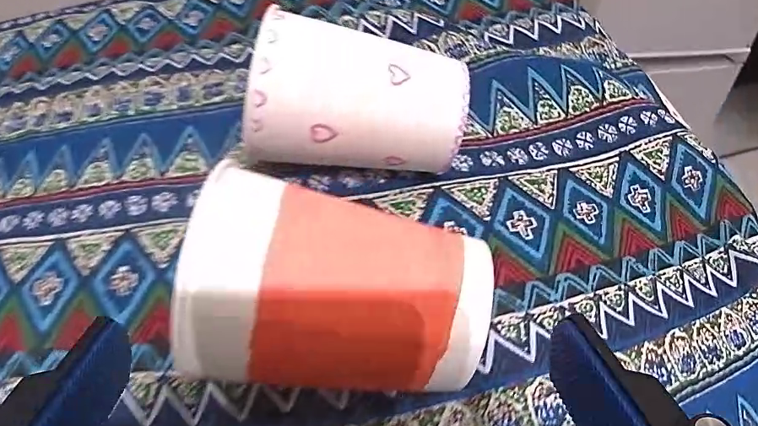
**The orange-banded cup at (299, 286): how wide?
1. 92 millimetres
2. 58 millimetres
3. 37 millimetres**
2

